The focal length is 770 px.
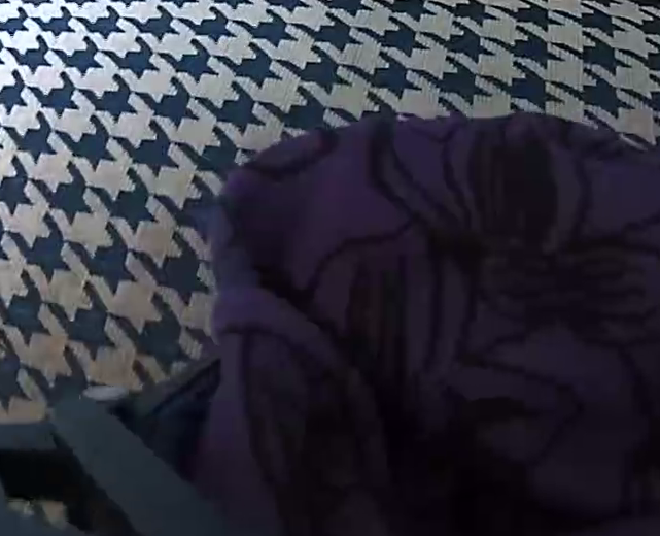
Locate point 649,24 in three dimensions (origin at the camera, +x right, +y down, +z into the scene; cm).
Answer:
(12.4, -9.5, 27.1)

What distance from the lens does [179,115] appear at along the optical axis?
0.873 feet

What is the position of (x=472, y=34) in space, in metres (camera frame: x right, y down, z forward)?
(0.052, -0.087, 0.275)

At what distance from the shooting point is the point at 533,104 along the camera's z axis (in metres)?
0.251

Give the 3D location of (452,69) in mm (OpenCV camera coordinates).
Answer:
(43, -71, 265)

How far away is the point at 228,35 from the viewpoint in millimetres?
289

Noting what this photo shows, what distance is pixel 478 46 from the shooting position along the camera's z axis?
0.888ft

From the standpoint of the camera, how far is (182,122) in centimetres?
26.4

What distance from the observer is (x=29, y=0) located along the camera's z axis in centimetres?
32.4

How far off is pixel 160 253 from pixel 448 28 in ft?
0.449

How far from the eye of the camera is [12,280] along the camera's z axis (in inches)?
9.28

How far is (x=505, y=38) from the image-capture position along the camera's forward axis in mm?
273

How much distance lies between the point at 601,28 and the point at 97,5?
21.3cm

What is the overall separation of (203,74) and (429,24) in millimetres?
89

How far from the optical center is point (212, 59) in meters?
0.281

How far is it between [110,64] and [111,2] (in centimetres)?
4.4
